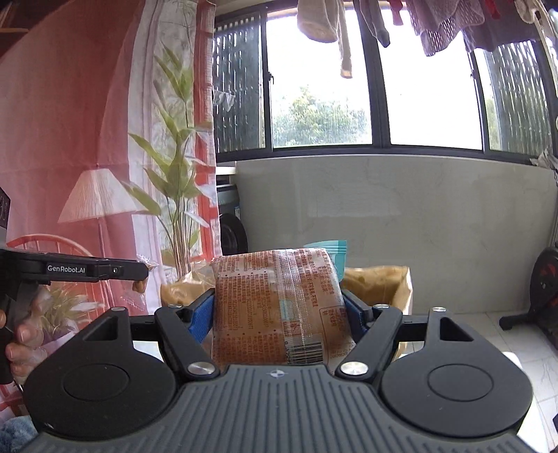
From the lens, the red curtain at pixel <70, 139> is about 43.4 cm away.
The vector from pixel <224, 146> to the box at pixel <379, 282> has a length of 171.0 cm.
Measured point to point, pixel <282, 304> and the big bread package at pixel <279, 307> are 0.2 cm apart.
